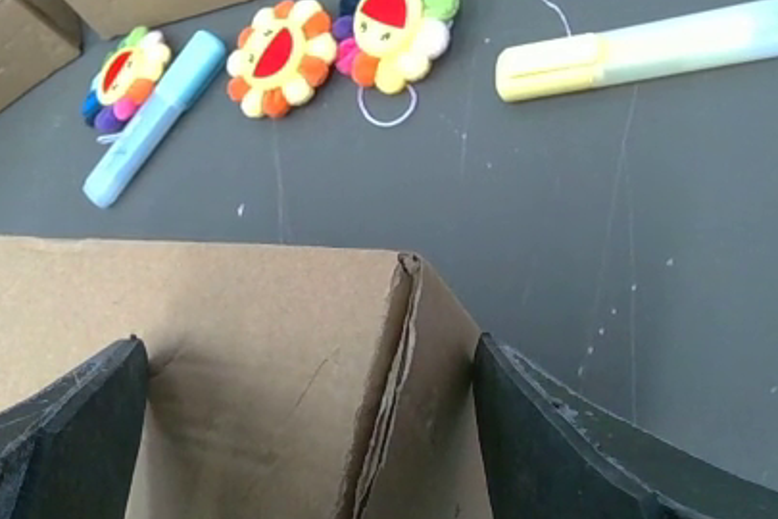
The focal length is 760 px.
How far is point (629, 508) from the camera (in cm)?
7.7
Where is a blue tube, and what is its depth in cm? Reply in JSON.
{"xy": [202, 56], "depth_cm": 42.4}
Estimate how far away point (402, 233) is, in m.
0.341
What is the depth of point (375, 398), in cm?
12.7
